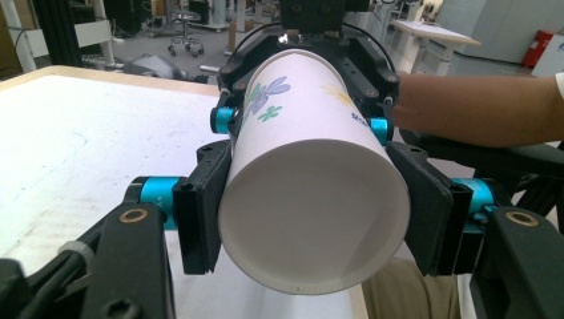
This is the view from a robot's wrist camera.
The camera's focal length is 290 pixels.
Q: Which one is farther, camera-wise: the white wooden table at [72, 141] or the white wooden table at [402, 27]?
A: the white wooden table at [402, 27]
